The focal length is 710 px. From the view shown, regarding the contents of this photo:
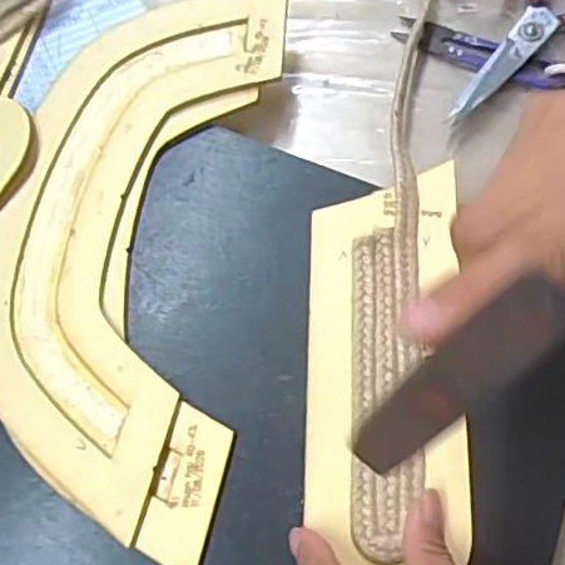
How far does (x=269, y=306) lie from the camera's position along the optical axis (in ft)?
1.086

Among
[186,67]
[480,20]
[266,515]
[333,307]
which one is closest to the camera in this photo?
[266,515]

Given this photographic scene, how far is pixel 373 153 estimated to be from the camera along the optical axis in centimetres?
38.2

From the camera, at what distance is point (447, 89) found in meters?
0.394

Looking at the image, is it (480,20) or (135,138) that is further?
(480,20)

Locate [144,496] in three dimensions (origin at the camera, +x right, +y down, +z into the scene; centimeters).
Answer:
(-5.7, 8.9, 29.5)

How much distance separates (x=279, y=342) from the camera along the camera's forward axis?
12.77 inches

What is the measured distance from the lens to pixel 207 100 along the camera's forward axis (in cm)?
36.2

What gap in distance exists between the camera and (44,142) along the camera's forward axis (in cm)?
35.3

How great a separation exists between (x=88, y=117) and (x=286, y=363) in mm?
160

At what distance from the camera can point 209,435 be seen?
0.307 m

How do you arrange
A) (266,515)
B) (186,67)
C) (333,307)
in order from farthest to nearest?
(186,67) → (333,307) → (266,515)

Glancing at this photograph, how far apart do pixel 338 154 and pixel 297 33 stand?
0.081 meters

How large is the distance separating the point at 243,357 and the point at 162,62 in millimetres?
161

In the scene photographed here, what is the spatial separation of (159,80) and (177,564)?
23.2cm

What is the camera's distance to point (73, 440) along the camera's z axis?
12.00 inches

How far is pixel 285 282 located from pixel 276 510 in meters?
0.103

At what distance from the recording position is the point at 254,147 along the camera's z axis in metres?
0.359

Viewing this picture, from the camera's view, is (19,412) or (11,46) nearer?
(19,412)

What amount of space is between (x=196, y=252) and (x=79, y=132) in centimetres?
8.5

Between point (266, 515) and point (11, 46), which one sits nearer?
point (266, 515)

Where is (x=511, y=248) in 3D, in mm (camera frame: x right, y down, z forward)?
(61, -9, 186)

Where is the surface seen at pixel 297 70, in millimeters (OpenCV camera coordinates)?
(9, -119, 400)
